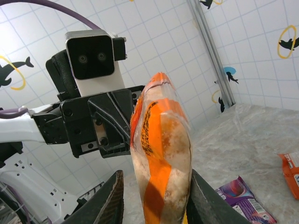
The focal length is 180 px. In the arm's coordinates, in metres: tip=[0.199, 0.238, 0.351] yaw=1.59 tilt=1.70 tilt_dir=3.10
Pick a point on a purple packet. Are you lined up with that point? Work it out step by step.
Purple packet: pixel (245, 201)
Where the gripper would land, going straight down: (155, 178)
Error right in the image ≈ 0.072 m
Error up in the image ≈ 0.244 m (as if seen from straight overhead; perspective puts the point's pixel below the landing spot)
Image right, in the arm's axes = (cos(yaw), sin(yaw)) = (cos(1.59), sin(1.59)) = (-0.019, 1.000)
Image up, in the arm's axes = (-sin(yaw), cos(yaw)) = (-1.000, -0.019)
Move = error right * image right + error up * image up = 0.072 * (-0.019, 1.000) + 0.244 * (-1.000, -0.019) = (-0.245, 0.067) m
Goal = tip + move = (0.199, 0.238) + (-0.245, 0.067) = (-0.046, 0.305) m
Distance to move = sqrt((-0.245)^2 + 0.067^2) = 0.254 m
Lined up (within 0.02 m)? 0.254 >= 0.02, so no
